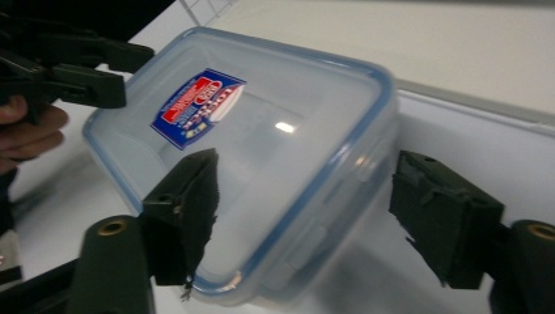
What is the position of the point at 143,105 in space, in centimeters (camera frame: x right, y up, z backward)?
(-8.9, 3.4, -18.9)

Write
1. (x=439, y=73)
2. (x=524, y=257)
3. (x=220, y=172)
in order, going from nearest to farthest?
(x=524, y=257), (x=220, y=172), (x=439, y=73)

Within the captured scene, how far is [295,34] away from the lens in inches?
10.66

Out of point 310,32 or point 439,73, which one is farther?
point 310,32

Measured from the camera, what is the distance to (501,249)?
0.07m

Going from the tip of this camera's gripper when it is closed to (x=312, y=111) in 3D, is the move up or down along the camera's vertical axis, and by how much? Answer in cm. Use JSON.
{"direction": "up", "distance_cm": 2.7}

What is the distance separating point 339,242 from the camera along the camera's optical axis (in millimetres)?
159

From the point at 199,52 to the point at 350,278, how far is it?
172mm

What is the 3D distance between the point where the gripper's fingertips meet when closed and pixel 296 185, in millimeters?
5

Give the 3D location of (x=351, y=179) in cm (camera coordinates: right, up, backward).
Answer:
(3.3, -1.0, -12.6)

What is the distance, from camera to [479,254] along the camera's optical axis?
0.240ft

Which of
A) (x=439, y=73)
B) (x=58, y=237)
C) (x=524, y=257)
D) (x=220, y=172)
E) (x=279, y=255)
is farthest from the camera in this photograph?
(x=58, y=237)

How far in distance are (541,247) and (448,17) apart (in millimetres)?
200

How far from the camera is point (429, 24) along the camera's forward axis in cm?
20.9

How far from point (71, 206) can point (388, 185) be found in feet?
0.96

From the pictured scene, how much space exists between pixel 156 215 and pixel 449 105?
0.597 feet

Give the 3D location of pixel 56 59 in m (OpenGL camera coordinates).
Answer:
(-0.177, 0.078, -0.227)

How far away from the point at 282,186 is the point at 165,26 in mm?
439

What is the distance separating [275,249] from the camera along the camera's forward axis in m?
0.10

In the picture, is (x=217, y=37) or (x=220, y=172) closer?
(x=220, y=172)

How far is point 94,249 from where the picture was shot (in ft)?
0.19

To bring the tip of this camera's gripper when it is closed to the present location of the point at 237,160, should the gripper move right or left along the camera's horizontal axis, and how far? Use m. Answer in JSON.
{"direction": "left", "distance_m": 0.027}

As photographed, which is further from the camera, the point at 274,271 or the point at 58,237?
the point at 58,237

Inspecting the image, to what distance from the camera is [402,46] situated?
0.21 meters

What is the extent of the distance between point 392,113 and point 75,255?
0.881 feet

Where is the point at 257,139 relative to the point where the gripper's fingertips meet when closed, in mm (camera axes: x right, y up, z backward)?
(-18, 15, -19)

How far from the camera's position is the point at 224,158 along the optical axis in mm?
133
